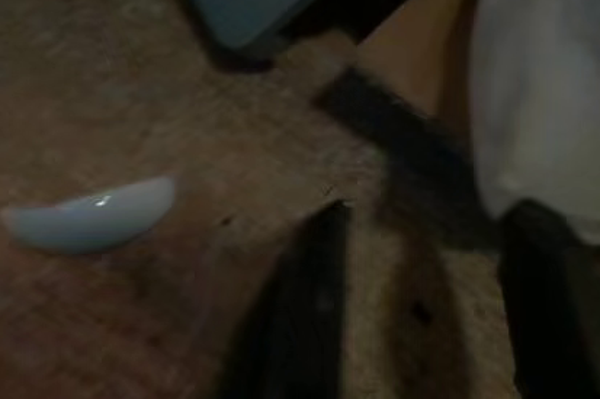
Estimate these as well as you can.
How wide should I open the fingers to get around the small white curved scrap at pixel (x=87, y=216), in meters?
0.013 meters
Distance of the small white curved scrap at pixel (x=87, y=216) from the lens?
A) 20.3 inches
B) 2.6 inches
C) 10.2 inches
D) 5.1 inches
D
